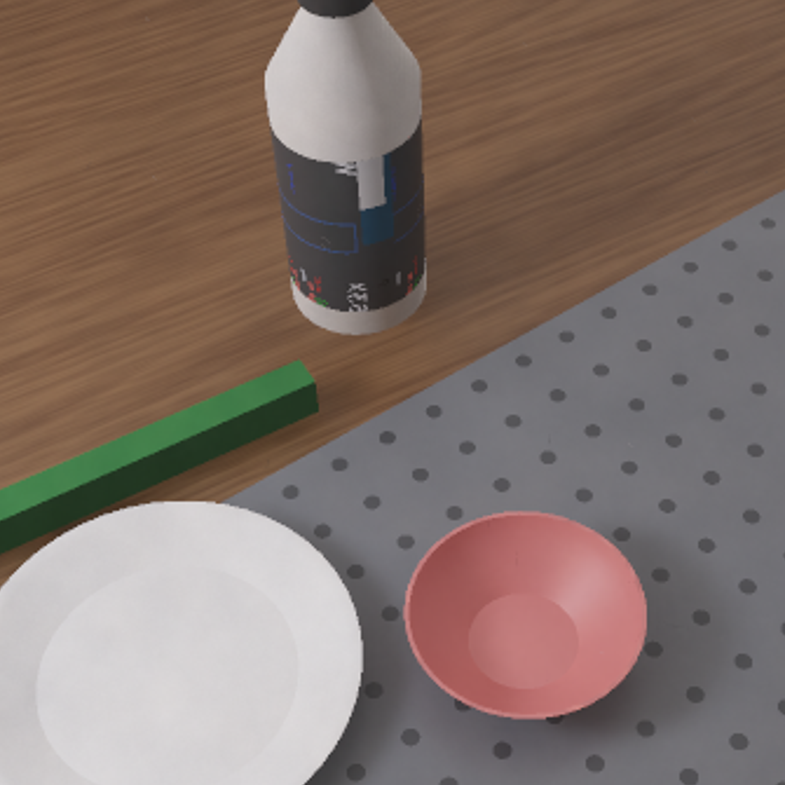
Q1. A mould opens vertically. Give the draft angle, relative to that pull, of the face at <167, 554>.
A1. 67 degrees

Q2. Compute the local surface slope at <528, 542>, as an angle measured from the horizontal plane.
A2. 46 degrees

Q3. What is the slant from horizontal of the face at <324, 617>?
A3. 24 degrees

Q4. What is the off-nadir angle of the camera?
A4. 40 degrees

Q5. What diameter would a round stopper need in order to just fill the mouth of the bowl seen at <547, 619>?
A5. 88mm

